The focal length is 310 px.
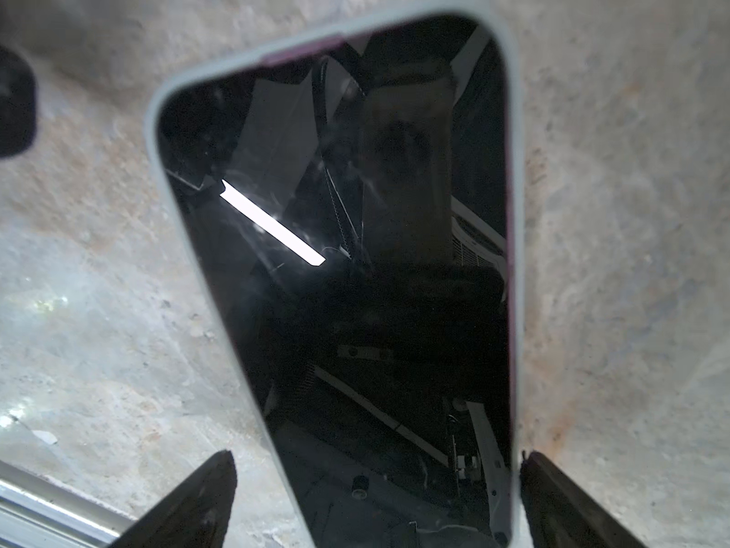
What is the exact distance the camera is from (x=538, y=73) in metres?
0.07

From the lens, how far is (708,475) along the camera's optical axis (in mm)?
96

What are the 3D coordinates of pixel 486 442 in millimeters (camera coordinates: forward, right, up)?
(97, 40, -52)

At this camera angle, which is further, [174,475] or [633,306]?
[174,475]

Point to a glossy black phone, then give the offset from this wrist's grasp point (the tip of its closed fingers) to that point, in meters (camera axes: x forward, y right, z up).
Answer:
(351,308), offset (-0.005, -0.005, 0.047)

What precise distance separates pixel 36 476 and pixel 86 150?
0.13 m

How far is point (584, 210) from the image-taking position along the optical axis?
0.07m

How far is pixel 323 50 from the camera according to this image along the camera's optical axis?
6.7 centimetres

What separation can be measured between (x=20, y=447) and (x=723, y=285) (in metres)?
0.23

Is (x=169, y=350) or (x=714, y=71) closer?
(x=714, y=71)

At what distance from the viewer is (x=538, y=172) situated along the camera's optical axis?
0.07 m

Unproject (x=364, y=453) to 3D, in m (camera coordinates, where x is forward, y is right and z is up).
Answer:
(0.102, 0.000, -0.058)

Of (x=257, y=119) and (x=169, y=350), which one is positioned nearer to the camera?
(x=257, y=119)

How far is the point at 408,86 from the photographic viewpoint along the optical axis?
0.222 ft

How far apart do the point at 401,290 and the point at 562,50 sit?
58mm

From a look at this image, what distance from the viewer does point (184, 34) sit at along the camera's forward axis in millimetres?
68

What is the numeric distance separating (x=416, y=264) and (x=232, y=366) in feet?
0.21

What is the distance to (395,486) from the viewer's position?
10.7 cm
